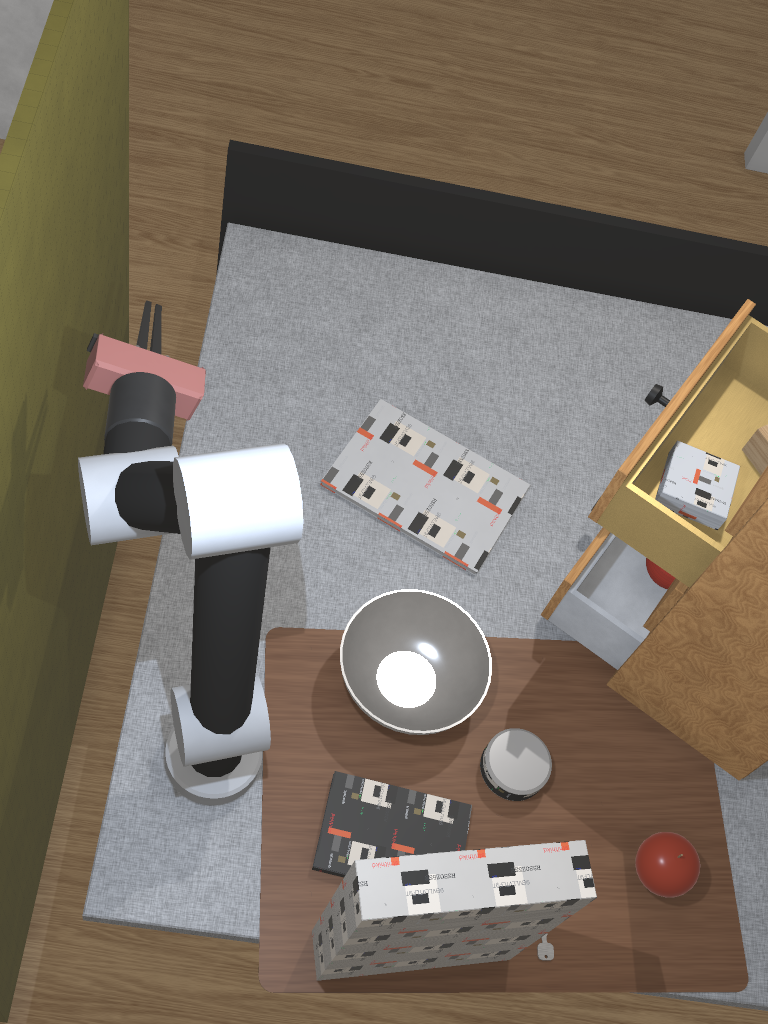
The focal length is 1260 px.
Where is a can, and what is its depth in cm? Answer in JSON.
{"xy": [515, 764], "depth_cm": 154.9}
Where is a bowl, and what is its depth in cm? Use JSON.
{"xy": [415, 662], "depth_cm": 162.7}
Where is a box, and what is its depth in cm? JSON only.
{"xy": [449, 908], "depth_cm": 116.1}
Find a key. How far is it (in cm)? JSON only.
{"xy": [545, 949], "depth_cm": 147.7}
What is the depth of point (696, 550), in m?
1.397
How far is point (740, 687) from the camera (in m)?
1.487
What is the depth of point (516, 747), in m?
1.561
